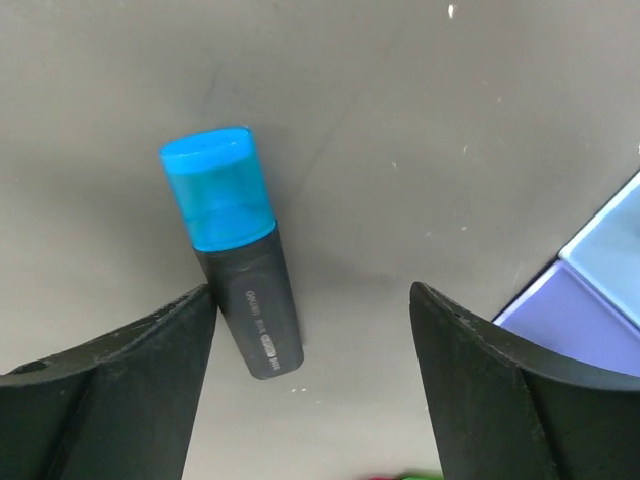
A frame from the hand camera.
What's the z-distance of point [52, 341] from the camera? A rough figure will do.
Answer:
149mm.
How much distance separates the camera from point [582, 208]? A rough figure will do.
Answer:
170mm.
How far off is point [463, 403] from whoever took this picture? A rough figure will do.
Answer:
95mm.
Camera-to-point [92, 410] range? A rough figure will do.
Answer:
68mm.
Point [113, 32] vs point [431, 380]: is the first one farther from the camera?
Answer:
No.
